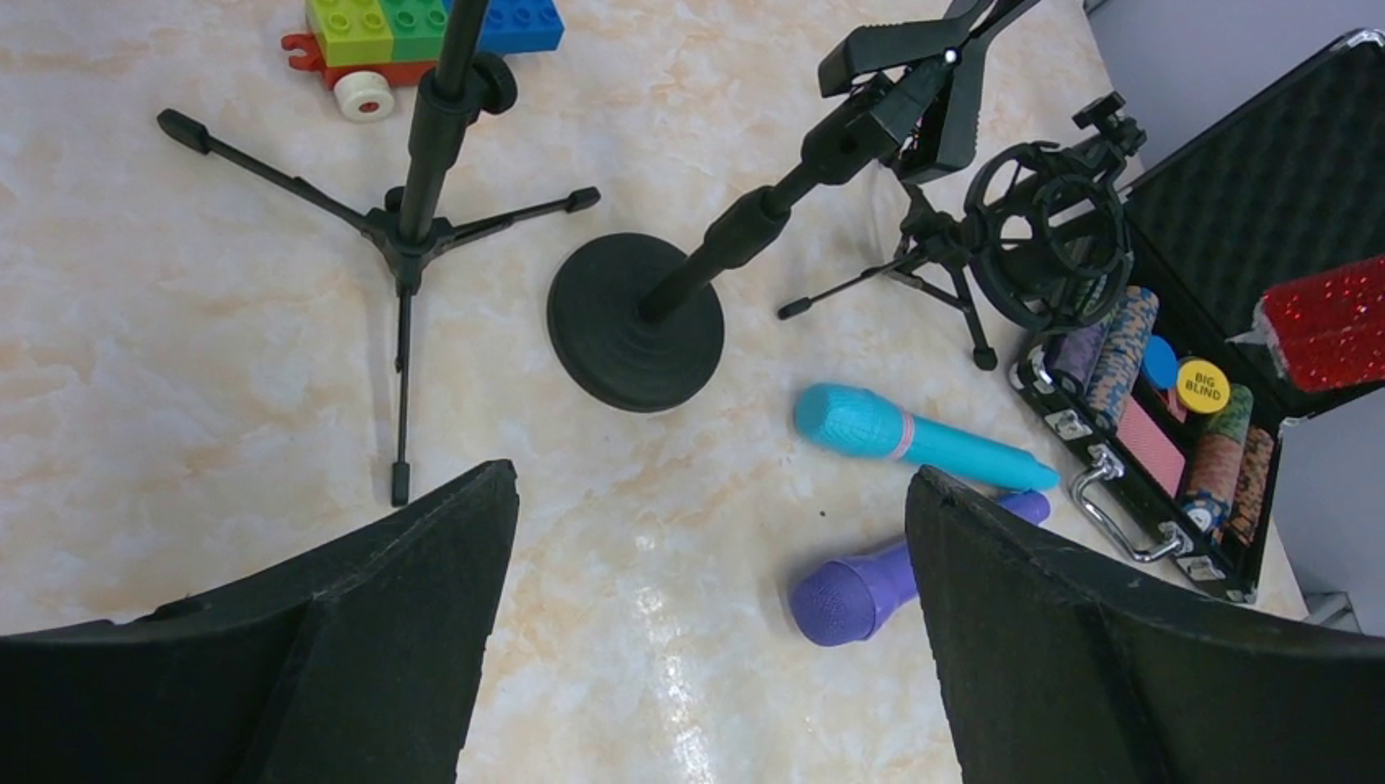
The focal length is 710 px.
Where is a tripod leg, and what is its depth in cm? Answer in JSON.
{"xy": [180, 126], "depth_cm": 32.9}
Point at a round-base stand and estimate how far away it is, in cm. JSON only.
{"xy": [642, 363], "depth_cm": 40.6}
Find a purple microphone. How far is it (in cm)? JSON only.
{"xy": [843, 600], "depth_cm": 39.6}
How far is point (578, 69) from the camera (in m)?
0.458
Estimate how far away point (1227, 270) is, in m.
0.646
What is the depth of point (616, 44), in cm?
47.8
